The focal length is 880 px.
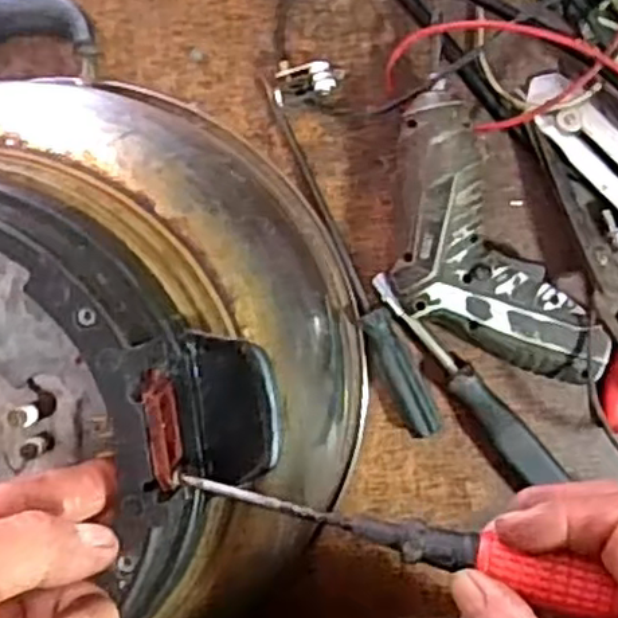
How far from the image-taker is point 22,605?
0.314 meters

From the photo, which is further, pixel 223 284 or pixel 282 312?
pixel 282 312

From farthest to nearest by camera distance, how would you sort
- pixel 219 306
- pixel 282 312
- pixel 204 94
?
pixel 204 94 → pixel 282 312 → pixel 219 306

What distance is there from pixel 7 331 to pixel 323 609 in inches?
10.84

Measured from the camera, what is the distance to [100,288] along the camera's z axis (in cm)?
33.2

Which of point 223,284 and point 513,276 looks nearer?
point 223,284

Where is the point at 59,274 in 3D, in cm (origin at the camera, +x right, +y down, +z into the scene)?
(-8.8, -1.2, 32.2)

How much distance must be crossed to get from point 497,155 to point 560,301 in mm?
94

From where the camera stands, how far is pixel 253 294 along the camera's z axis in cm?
40.3

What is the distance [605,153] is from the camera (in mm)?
491

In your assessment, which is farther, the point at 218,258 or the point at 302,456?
the point at 302,456

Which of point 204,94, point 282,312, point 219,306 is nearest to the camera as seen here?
point 219,306

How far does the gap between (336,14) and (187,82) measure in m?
0.095

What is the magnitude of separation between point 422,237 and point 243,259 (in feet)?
0.366

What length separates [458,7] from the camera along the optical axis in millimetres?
498

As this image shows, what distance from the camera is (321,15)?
1.673 feet

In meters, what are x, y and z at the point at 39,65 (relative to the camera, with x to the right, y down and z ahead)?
(-0.157, -0.143, 0.531)

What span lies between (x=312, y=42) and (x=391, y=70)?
49 millimetres

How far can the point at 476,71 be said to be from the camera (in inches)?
19.56

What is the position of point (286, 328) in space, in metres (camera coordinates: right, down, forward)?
(-0.010, 0.010, 0.448)

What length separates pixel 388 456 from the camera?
52.2 cm

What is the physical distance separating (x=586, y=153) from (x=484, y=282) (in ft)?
0.325

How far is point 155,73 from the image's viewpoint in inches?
20.52
